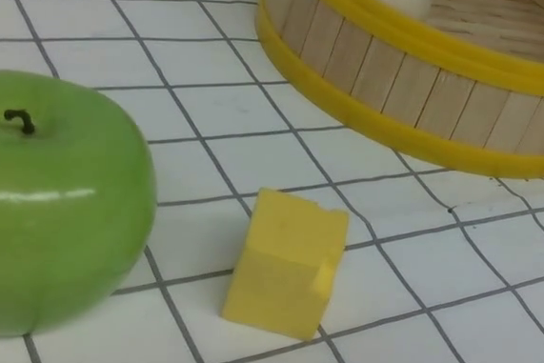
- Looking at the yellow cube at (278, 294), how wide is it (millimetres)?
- 33 mm
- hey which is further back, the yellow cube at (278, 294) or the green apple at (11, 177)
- The yellow cube
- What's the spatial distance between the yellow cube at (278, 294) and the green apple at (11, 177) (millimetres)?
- 100 mm
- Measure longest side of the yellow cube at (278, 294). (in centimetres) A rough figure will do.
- 5 cm
